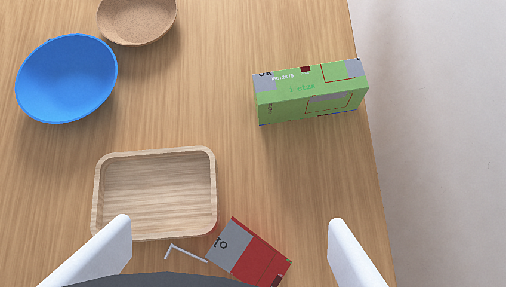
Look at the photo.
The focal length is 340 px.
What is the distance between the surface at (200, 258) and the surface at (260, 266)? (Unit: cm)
7.5

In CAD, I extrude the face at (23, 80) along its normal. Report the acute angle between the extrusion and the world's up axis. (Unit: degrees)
57

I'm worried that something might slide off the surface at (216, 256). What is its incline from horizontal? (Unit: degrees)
39

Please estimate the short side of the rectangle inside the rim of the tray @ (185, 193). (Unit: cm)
9.8

